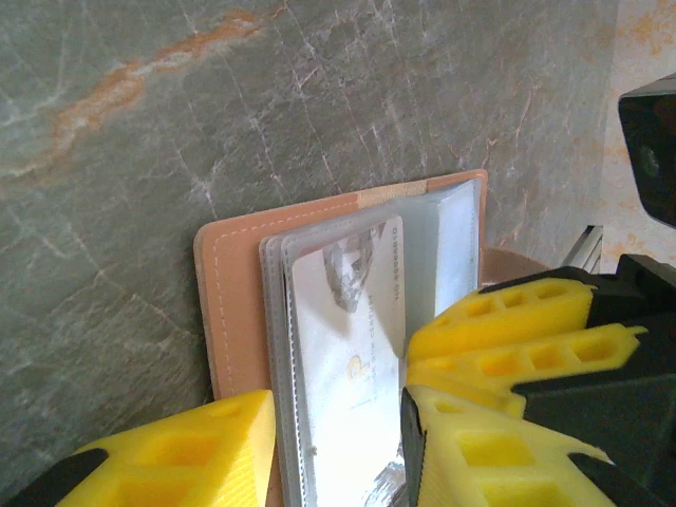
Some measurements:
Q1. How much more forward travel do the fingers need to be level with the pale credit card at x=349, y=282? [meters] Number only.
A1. 0.034

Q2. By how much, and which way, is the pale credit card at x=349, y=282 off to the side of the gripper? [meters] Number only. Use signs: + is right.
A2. 0.003

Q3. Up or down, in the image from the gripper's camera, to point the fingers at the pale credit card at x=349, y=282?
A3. up

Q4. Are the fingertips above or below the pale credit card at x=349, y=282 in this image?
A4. below

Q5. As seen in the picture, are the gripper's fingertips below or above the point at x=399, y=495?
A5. above

